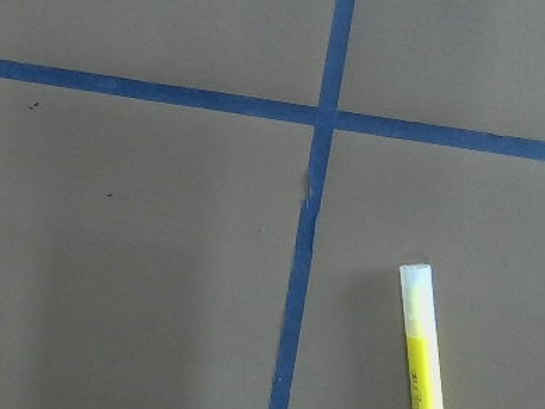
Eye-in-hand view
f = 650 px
Q1. What's the distance to the spot at (426, 175) from the camera position?
A1. 35.4 cm

Q2. What's the depth to the spot at (301, 65)?
A2. 34.8 cm

Q3. Report the depth value at the spot at (159, 186).
A3. 35.2 cm

Q4. Give the depth of the spot at (287, 45) relative to the camera.
A4. 34.7 cm

Q5. How far off is the spot at (514, 265) from whoever took this picture?
A5. 35.8 cm

Q6. Estimate the distance from the camera to the spot at (181, 38).
A6. 34.6 cm

Q7. From the camera, how far is the spot at (245, 11)?
A7. 34.6 cm

